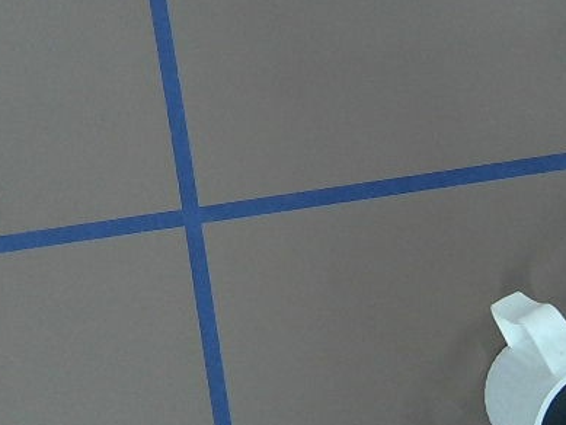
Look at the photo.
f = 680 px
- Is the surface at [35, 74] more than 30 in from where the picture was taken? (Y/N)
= N.
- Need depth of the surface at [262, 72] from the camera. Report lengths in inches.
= 14.9
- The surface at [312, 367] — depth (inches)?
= 15.1
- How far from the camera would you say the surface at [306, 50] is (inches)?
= 14.9
